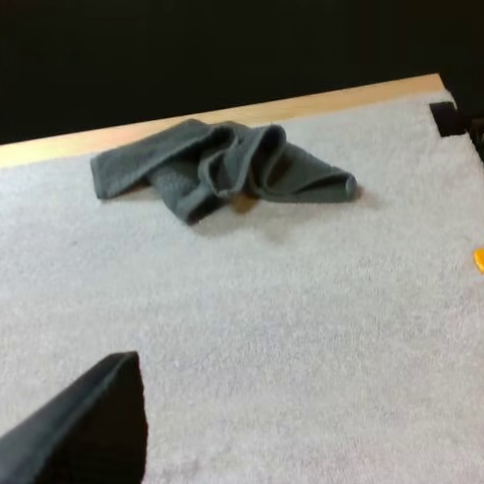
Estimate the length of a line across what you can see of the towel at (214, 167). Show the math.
Real span ≈ 23.0 cm
Endpoints: (94, 184), (311, 154)
Span in the image = √((311 - 94)² + (184 - 154)²) = 219 px
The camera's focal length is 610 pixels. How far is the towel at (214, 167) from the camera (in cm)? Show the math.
Distance = focal length · real span / span in the image = 610 · 23.0 / 219 = 64.1 cm
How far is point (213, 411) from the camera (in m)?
0.43
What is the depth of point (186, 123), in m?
0.69
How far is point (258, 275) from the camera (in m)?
0.53
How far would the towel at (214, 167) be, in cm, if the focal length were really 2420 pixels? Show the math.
Distance = focal length · real span / span in the image = 2420 · 23.0 / 219 = 254.2 cm
